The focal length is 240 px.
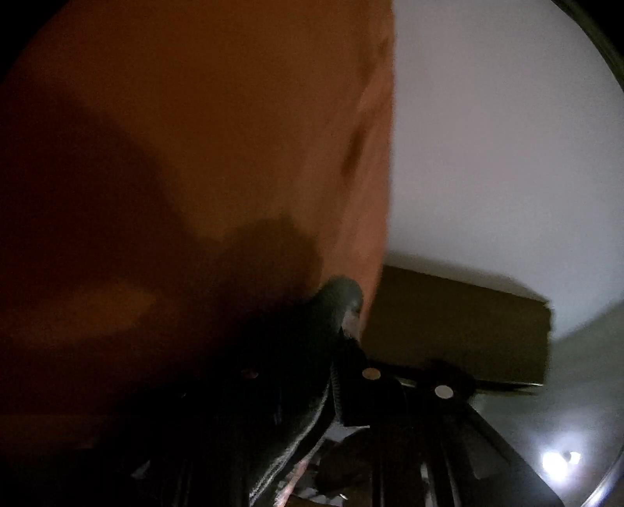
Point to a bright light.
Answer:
[557,460]

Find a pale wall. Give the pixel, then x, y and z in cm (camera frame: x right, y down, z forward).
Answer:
[507,155], at (59.3, -32.2, 49.9)

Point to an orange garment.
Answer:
(218, 129)

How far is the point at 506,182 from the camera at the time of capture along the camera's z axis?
22.19 inches
